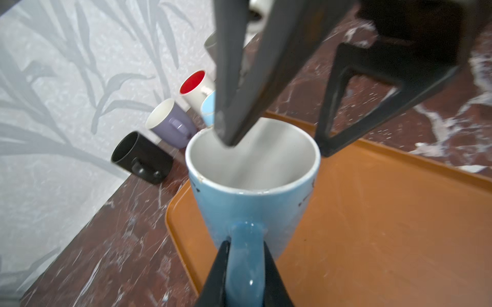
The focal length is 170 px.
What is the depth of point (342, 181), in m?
0.213
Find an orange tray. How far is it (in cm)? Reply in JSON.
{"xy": [392, 240], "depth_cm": 16.5}
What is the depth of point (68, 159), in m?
0.441
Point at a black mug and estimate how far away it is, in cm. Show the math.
Location: (139, 156)
Opposite edges: (119, 143), (169, 171)
Apparent span = sqrt((169 - 119)**2 + (171 - 143)**2) = 57 px
Actual span ~ 12.7 cm
Distance from the camera = focal length * actual span / apparent span = 170 * 12.7 / 57 = 37.9 cm
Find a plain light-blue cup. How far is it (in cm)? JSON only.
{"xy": [274, 191], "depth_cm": 7.9}
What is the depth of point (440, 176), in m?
0.171
